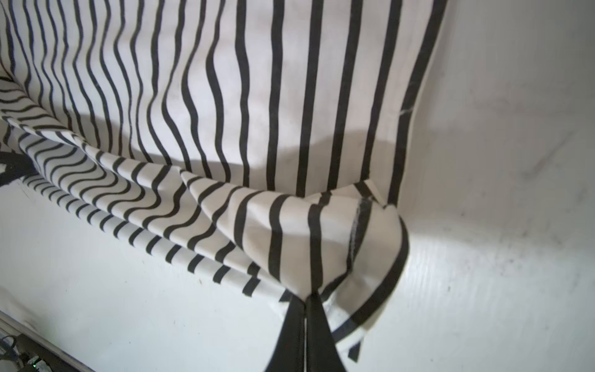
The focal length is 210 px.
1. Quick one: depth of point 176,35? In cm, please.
About 13.0cm.
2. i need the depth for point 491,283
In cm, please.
About 10.6cm.
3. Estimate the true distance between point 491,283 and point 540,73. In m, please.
About 0.092m.
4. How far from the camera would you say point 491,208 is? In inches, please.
About 3.9in.
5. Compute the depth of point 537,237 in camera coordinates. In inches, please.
About 3.8in.
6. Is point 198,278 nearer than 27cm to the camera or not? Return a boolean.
True
